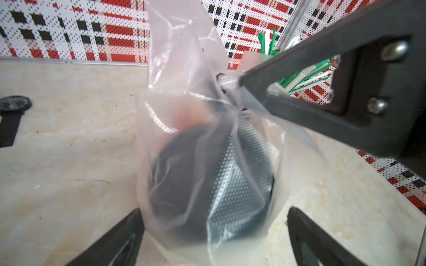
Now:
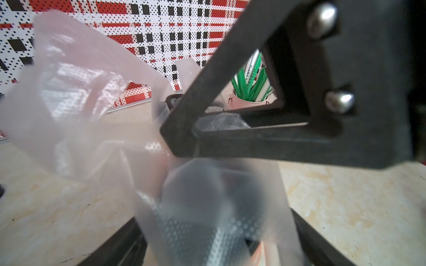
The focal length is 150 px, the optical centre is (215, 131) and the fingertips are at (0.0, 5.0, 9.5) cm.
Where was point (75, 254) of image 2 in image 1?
[88, 177]
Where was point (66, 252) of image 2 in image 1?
[80, 173]
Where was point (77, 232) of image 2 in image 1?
[92, 160]
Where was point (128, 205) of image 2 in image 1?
[139, 151]
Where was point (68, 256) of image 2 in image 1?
[81, 176]
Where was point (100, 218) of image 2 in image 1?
[113, 155]
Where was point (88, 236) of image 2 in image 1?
[101, 166]
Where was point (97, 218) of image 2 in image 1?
[110, 154]
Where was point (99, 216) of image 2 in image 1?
[112, 153]
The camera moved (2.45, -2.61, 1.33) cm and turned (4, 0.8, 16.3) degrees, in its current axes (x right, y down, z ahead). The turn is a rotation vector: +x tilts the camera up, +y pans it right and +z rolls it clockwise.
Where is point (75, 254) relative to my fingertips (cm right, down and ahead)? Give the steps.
Match in image 1: (88, 177)
Lens distortion: small, but non-square pixels can throw off triangulation
Depth by eye ≈ 21.1 cm
Right of the camera ≈ -19.7 cm
Down from the camera ≈ 16.3 cm
Offset = (right, down, depth) − fingertips = (-19.7, 16.3, 21.1) − (0.0, 5.0, 9.5) = (-19.7, 11.3, 11.6) cm
Would the fingertips close on that exact spot? no
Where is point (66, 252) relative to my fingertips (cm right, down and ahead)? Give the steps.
Match in image 1: (80, 173)
Lens distortion: small, but non-square pixels can throw off triangulation
Depth by eye ≈ 21.1 cm
Right of the camera ≈ -21.1 cm
Down from the camera ≈ 16.1 cm
Offset = (right, down, depth) − fingertips = (-21.1, 16.1, 21.1) − (0.0, 5.0, 9.5) = (-21.1, 11.1, 11.6) cm
Would the fingertips close on that exact spot? no
